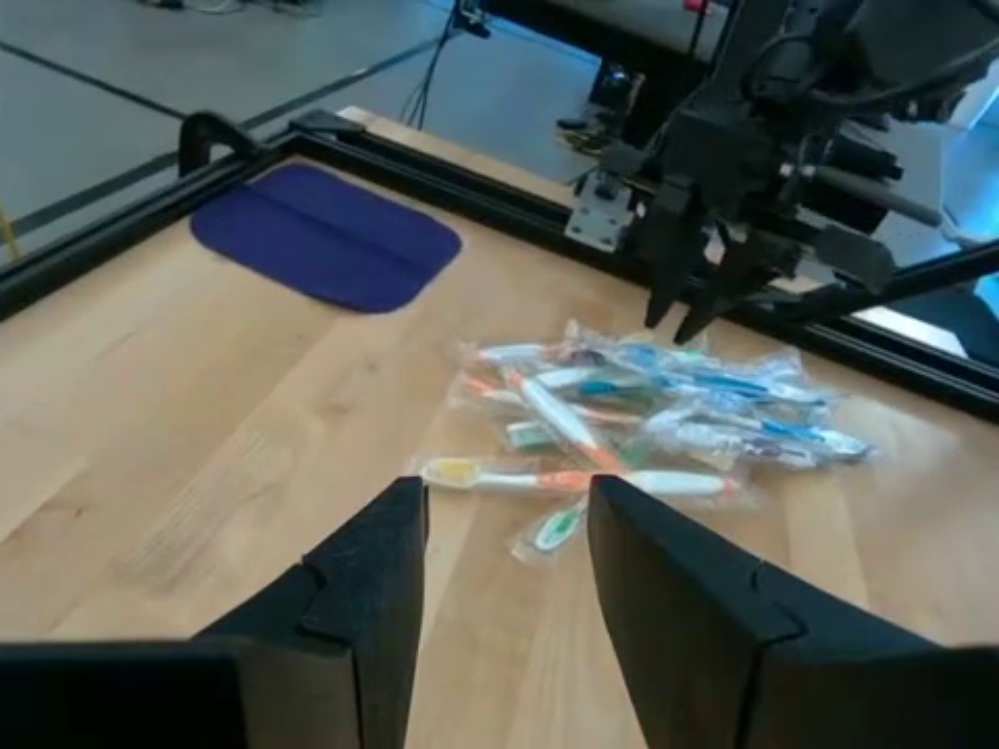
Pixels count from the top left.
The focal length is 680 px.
From the lens, the toothbrush at pixel 450,471 is about 38.8 centimeters away.
The left-right offset of the toothbrush at pixel 450,471 with respect to the end effector is 0.5 centimeters left.
